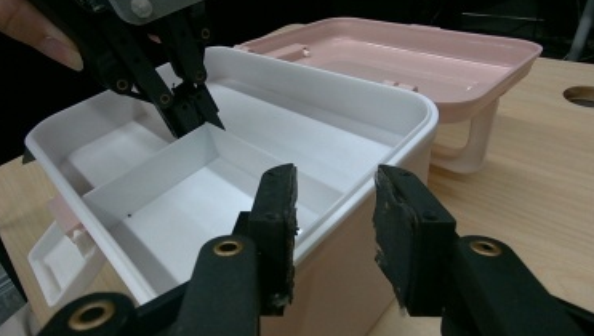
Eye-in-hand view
distance the white inner tray near (x=199, y=196) and the spot at (x=215, y=196)
Use cm. No need to be exact.
Answer: roughly 1 cm
Is it more than 40 cm from the camera to the white inner tray near (x=199, y=196)? Reply YES or NO.
Answer: NO
Between the spot at (x=263, y=96) and the spot at (x=423, y=117), what's closest to the camera?
Answer: It's the spot at (x=423, y=117).
How far away does the spot at (x=516, y=216) sit from the point where this was shot? Use cm. No need to be exact.
Answer: 27 cm or so.
